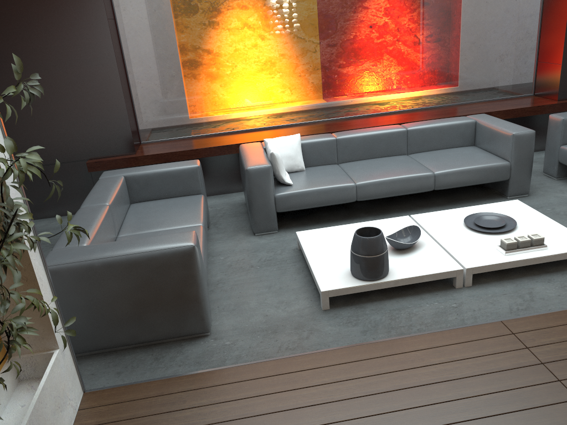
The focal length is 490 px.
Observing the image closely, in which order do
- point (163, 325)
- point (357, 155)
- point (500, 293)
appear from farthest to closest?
point (357, 155) > point (500, 293) > point (163, 325)

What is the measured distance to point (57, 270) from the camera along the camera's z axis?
2844 millimetres

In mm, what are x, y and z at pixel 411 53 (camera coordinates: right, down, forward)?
(1541, -1907, 5902)

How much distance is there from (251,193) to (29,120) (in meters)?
2.58

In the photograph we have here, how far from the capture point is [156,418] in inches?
99.6

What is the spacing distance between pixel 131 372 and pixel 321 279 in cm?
136

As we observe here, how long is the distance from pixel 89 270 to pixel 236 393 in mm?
1104

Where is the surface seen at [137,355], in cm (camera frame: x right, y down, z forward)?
(-91, 89, 305)

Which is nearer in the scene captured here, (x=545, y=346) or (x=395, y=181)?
(x=545, y=346)

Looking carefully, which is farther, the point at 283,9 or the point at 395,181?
the point at 283,9

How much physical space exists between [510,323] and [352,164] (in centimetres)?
244

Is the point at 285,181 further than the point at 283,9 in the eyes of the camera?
No

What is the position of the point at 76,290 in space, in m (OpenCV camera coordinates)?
(-1.22, 0.46, 2.89)

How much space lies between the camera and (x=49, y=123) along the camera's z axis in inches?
202

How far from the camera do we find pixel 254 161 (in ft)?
14.6

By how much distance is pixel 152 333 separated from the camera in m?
3.08

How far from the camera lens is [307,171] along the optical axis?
492 centimetres

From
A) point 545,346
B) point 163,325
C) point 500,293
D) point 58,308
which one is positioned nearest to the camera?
point 58,308

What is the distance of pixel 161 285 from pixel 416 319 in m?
1.61

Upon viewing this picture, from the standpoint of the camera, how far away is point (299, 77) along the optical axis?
581cm

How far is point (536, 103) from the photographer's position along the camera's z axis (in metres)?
5.90

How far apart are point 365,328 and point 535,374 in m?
0.96

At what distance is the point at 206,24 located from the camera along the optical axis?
17.9 feet
